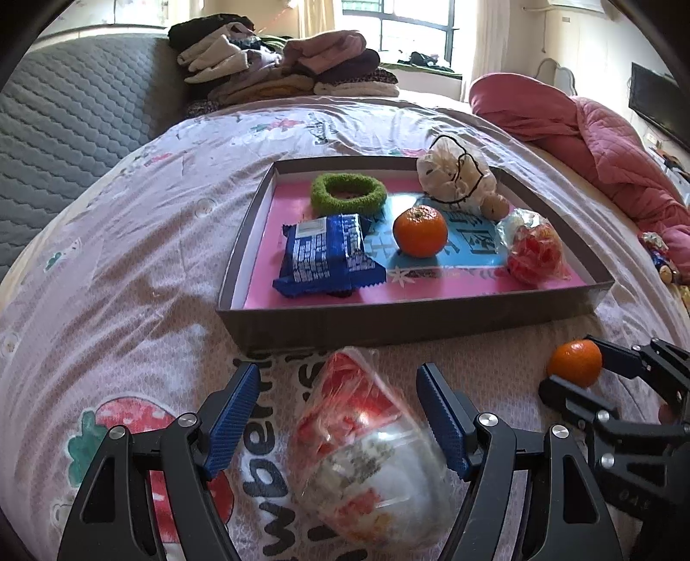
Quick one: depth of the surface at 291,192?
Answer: ~27.0 centimetres
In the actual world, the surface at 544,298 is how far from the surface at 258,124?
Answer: ~61.3 centimetres
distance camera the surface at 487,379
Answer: ~12.7 centimetres
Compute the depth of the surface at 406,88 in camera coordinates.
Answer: ~207.4 centimetres
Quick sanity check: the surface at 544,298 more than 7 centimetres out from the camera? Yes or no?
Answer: yes
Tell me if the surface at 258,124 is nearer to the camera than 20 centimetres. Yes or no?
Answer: no
